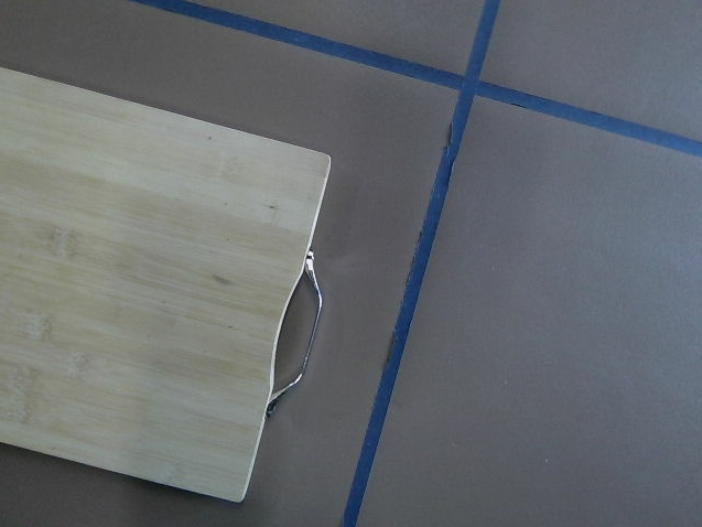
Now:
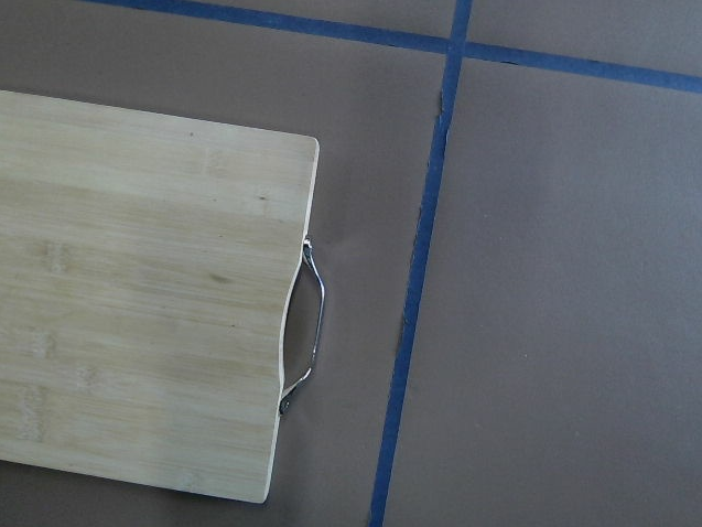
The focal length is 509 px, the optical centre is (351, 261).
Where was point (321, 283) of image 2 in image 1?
[319, 294]
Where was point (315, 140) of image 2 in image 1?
[328, 157]
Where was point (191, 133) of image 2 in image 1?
[209, 137]
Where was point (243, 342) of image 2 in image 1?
[237, 343]
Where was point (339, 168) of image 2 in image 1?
[348, 186]
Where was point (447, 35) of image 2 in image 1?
[462, 73]
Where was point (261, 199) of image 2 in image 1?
[271, 207]
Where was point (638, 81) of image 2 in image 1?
[634, 135]
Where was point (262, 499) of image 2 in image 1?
[240, 498]
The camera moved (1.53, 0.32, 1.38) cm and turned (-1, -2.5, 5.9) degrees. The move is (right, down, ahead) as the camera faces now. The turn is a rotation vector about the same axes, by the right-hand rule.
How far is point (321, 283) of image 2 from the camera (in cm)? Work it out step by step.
Match in image 1: (319, 294)
Lens distortion: small
Corrected for the turn = (319, 294) rotated by (1, 2.5, -5.9) degrees = (344, 287)
Disparity in x = 344 − 321 = 23 px
Pixels from centre = 344 − 351 = -7 px
Depth = (focal length × move right − pixels from centre × move ahead) / disparity = (509 × 1.53 − (-7) × 1.38) / 23 = (778.77 − (-9.66)) / 23 = 788.43 / 23 = 34.3 cm
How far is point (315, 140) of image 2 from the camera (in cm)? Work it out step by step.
Match in image 1: (328, 157)
Lens distortion: small
Corrected for the turn = (328, 157) rotated by (1, 2.5, -5.9) degrees = (339, 150)
Disparity in x = 339 − 315 = 24 px
Pixels from centre = 339 − 351 = -12 px
Depth = (focal length × move right − pixels from centre × move ahead) / disparity = (509 × 1.53 − (-12) × 1.38) / 24 = (778.77 − (-16.56)) / 24 = 795.33 / 24 = 33.1 cm
